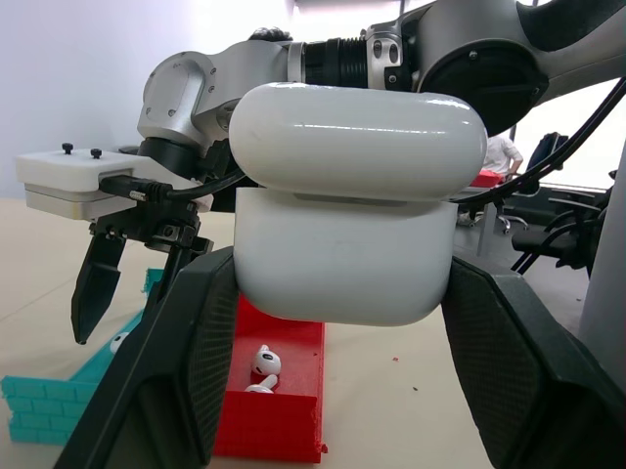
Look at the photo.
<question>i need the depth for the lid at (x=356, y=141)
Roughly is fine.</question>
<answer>7 centimeters.</answer>
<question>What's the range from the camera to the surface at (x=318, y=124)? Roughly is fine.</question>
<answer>7 centimeters.</answer>
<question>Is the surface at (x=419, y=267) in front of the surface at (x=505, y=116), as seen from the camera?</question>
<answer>Yes.</answer>
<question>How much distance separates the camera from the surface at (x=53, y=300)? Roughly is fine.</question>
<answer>33 centimeters.</answer>
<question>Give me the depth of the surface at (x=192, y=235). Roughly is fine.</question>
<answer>24 centimeters.</answer>
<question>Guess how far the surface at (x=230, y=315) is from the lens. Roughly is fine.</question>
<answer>9 centimeters.</answer>
